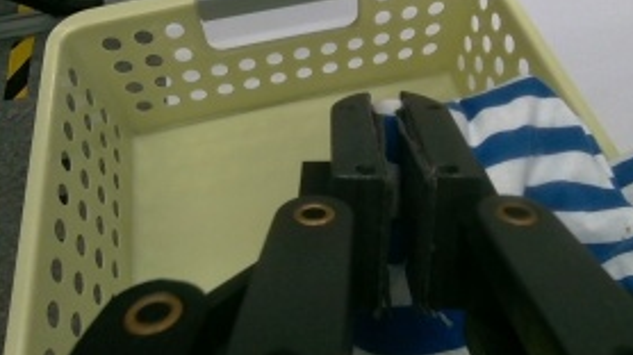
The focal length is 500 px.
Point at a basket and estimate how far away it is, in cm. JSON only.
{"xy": [183, 124], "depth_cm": 28.6}
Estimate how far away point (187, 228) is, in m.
0.253
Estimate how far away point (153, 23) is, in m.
0.234
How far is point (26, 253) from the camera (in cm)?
16.4
